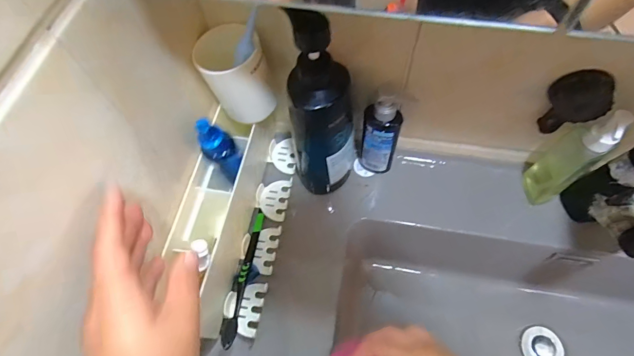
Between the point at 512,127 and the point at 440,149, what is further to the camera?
the point at 440,149

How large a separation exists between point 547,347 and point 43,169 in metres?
0.634

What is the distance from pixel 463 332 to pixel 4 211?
92.2 cm

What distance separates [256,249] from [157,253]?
13.7 cm

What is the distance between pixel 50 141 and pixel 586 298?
73.4 centimetres

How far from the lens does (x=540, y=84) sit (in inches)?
15.44

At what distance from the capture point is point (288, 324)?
45.2 cm

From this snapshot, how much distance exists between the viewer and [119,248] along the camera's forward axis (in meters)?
0.238

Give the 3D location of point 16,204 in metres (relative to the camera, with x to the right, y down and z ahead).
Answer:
(-0.165, 0.014, 0.211)

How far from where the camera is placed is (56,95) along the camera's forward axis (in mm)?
225

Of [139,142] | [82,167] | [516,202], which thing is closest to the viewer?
[82,167]

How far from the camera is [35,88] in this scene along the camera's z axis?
8.28 inches

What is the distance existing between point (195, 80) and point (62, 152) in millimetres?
166

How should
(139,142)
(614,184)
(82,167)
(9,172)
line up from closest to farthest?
(9,172) → (82,167) → (139,142) → (614,184)

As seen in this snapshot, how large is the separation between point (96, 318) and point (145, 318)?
0.026 metres

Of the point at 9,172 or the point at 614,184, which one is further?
the point at 614,184

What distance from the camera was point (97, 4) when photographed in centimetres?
23.7

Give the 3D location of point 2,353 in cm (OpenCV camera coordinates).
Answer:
(-17.7, 9.8, 22.0)

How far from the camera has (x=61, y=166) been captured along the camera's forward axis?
0.779 ft

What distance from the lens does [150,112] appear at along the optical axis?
1.035 ft

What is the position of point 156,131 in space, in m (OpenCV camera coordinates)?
(-0.140, -0.041, 0.329)

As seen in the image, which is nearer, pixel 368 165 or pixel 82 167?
pixel 82 167

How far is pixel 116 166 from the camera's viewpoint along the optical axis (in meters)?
0.286
